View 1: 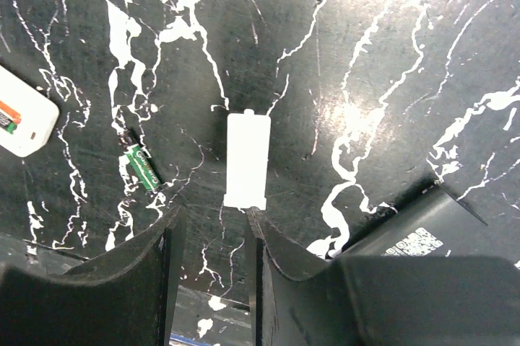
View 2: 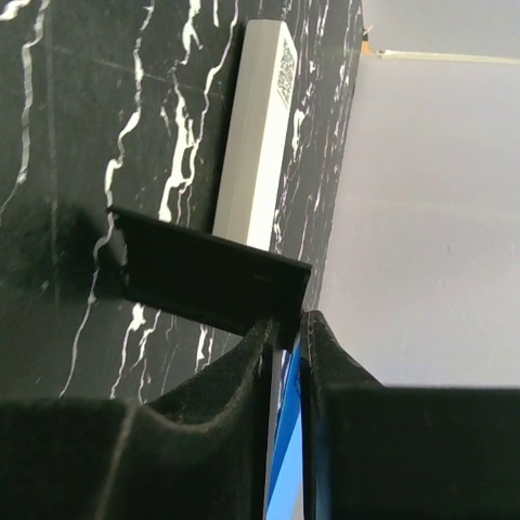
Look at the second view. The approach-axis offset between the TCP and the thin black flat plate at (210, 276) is 0.7 centimeters.
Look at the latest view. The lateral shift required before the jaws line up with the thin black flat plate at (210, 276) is 2.3 centimeters to the left.
